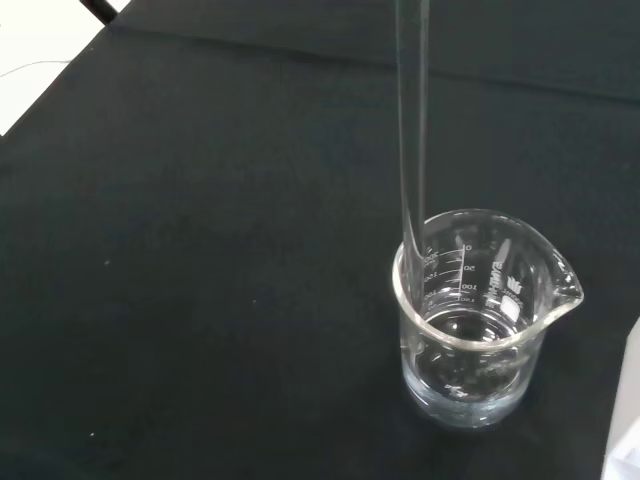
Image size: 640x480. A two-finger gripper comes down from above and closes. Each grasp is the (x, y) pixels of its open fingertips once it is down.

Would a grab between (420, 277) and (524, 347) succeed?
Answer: No

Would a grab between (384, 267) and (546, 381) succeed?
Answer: Yes

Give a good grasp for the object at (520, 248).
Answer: [[378, 292], [590, 329]]

